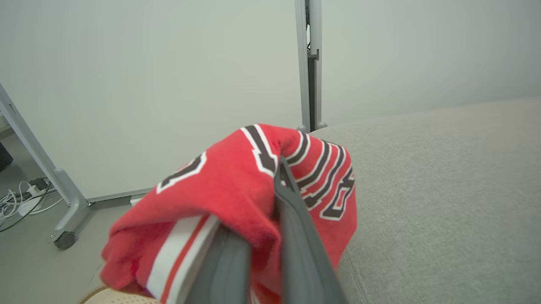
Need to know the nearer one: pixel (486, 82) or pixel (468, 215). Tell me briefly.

Pixel (468, 215).

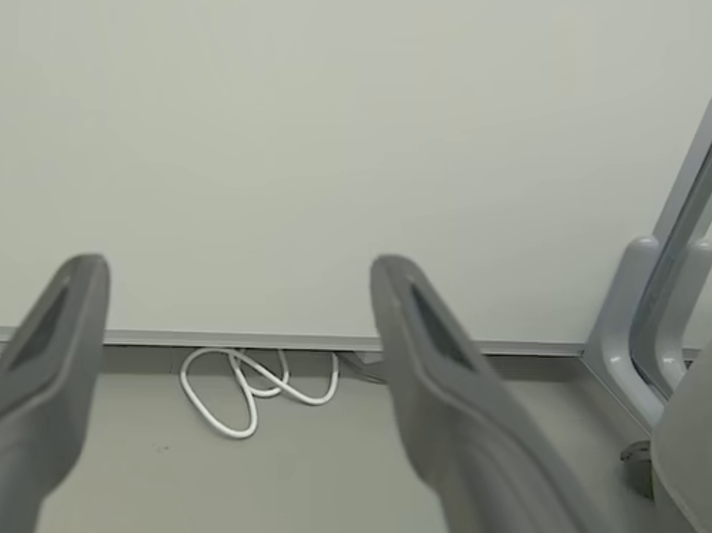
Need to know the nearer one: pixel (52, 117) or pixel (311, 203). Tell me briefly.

Pixel (52, 117).

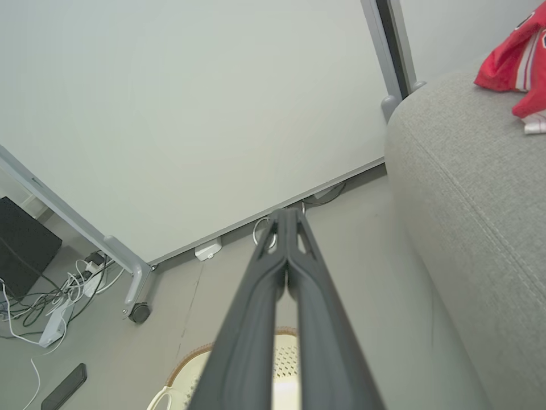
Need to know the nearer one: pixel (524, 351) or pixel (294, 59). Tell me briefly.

Pixel (524, 351).

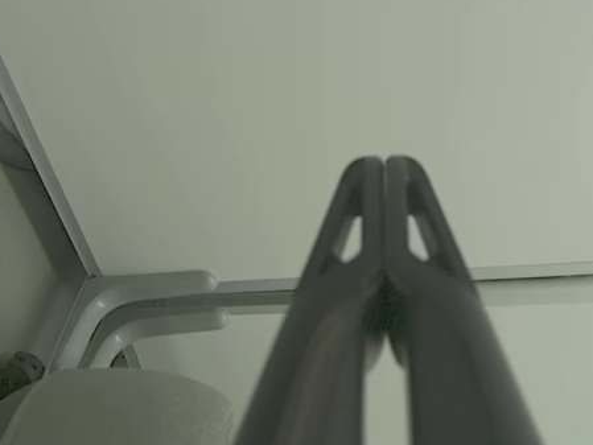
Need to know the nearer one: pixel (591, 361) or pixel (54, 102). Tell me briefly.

Pixel (54, 102).

